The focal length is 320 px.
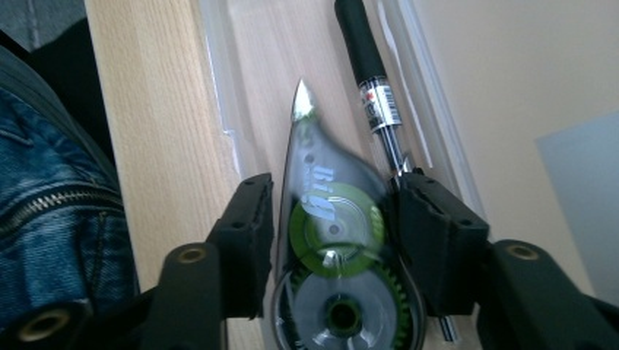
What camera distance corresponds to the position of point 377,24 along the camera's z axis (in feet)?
0.43

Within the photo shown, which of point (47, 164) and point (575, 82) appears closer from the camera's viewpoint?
point (575, 82)

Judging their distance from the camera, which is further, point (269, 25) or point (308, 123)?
point (269, 25)

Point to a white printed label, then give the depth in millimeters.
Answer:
(381, 107), 119 millimeters

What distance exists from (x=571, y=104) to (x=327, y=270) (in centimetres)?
10.9

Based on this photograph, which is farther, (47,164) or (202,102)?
(47,164)

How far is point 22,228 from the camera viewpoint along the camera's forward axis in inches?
5.92

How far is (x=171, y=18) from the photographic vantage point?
0.468ft

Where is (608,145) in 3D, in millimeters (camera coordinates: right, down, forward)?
(106, -11, 112)

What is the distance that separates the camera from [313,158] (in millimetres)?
95

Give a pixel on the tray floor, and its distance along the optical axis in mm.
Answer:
(256, 110), 130 mm

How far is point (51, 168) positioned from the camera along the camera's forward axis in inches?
6.50

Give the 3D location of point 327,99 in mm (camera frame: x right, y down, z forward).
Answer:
(8, -30, 127)

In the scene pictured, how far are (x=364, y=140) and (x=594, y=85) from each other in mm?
86

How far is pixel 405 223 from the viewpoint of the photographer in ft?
0.30

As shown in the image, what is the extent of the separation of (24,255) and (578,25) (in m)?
0.26

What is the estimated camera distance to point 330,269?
0.295 feet

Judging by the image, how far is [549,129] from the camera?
0.12 m

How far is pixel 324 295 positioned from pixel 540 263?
0.169 feet
